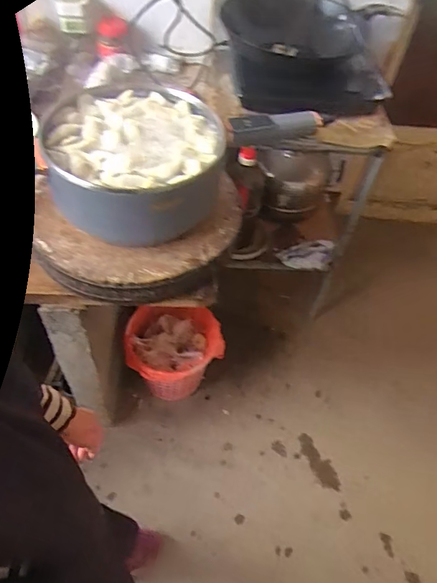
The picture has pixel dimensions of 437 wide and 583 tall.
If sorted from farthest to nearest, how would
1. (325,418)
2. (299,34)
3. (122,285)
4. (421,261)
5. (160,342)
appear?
1. (421,261)
2. (325,418)
3. (160,342)
4. (299,34)
5. (122,285)

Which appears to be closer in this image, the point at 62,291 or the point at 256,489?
the point at 62,291

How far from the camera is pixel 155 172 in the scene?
64.3cm

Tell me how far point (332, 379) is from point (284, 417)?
0.20m

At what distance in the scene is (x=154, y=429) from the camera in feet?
4.04

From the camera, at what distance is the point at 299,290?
148.0cm

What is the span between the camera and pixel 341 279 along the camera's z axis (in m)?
1.52

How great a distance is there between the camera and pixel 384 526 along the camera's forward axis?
116.5 cm

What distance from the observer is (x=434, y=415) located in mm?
1367

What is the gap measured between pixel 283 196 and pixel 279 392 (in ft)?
1.88

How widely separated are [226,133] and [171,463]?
2.815ft

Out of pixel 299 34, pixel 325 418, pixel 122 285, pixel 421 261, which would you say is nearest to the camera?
pixel 122 285

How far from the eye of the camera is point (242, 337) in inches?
54.99

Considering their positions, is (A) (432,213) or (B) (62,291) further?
(A) (432,213)

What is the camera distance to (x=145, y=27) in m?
1.01

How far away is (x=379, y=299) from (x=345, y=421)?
46.6 centimetres

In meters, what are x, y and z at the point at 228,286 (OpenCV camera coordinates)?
(0.032, -0.015, 1.432)

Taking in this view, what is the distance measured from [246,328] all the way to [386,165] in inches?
30.45

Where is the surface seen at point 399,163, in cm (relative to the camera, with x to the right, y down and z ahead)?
(63.2, -44.7, 158.8)

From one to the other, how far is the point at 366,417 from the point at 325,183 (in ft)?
2.25

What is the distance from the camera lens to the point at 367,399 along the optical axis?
1.37 metres

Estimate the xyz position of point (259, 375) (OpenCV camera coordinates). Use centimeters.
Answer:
(12.1, 25.1, 135.2)
